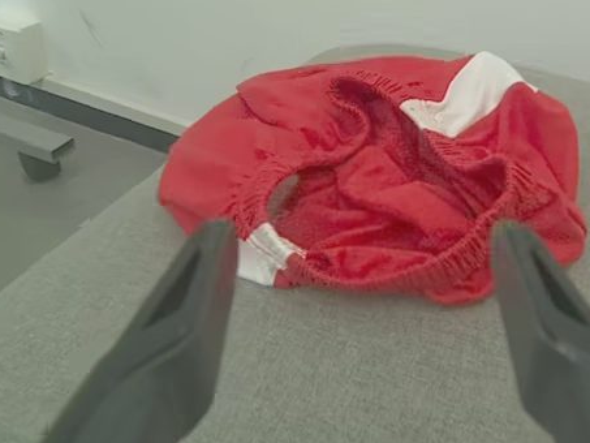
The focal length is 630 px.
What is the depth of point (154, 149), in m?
0.967
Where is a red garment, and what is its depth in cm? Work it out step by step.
Position in the image: (407, 147)
Edge pixels: (159, 188), (577, 175)
Size in the image = √((577 − 159)² + (188 − 175)²) = 418 px
Actual size ≈ 20.3 cm
Distance from the camera = focal length × actual size / size in the image = 630 × 20.3 / 418 = 30.6 cm
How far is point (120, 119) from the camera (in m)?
0.925
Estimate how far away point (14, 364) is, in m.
0.255
